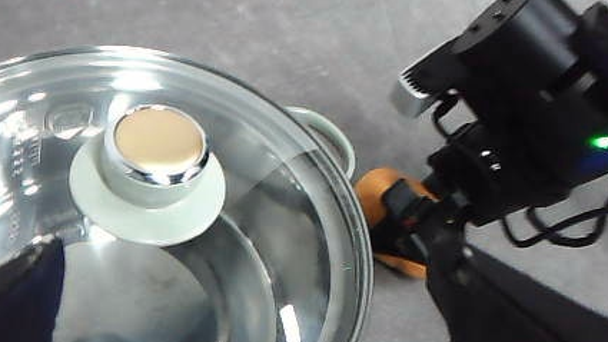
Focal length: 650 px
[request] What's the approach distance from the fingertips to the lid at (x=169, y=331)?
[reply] 22.8 cm more.
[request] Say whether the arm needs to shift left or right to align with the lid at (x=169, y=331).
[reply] The answer is left.
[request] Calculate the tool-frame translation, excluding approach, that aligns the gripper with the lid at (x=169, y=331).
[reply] Shift 5.0 cm left and 19.8 cm down.
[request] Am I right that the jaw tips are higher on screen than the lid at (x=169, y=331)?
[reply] Yes.
